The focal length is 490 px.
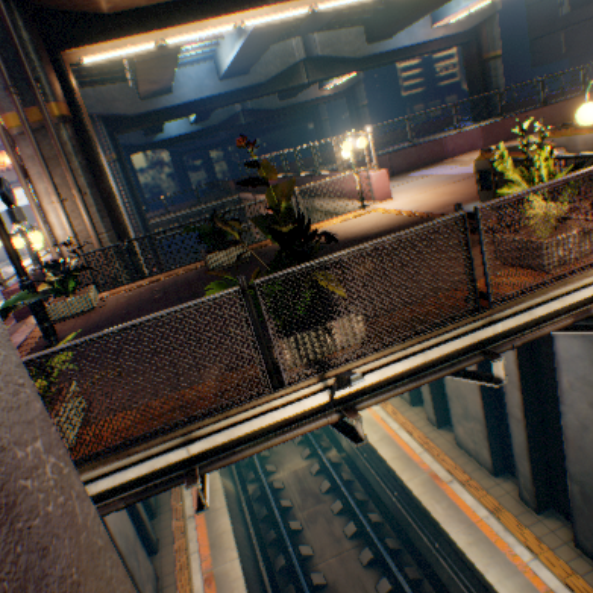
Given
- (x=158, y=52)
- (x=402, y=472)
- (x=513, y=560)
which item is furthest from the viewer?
(x=158, y=52)

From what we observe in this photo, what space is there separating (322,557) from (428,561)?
8.76 ft

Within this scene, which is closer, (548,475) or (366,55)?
(548,475)

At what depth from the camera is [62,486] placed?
2772 millimetres

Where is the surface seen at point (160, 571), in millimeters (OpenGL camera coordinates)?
(-3303, -6686, -11553)

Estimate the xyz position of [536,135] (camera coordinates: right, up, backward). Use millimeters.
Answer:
(10374, 6894, -21189)

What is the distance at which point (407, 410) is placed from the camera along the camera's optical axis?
599 inches

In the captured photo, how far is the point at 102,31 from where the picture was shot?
13446 millimetres

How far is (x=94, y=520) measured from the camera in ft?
10.1

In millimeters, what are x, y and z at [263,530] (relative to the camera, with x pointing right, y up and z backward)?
(-943, -6716, -13657)

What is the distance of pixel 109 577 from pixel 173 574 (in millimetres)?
9857

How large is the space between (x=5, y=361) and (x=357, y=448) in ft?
46.1

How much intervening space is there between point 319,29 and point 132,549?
34.5m

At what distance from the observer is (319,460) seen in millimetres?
16016

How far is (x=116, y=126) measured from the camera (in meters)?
33.8

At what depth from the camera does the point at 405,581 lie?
10517 mm

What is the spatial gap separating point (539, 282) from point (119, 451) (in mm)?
4935

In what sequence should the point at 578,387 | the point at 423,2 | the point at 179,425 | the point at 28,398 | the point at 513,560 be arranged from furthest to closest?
the point at 423,2, the point at 513,560, the point at 578,387, the point at 179,425, the point at 28,398

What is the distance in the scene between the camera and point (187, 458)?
17.1 feet

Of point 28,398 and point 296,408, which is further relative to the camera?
point 296,408

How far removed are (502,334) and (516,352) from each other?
3.54 metres

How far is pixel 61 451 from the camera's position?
2.94 meters

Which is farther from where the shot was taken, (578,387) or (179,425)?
(578,387)
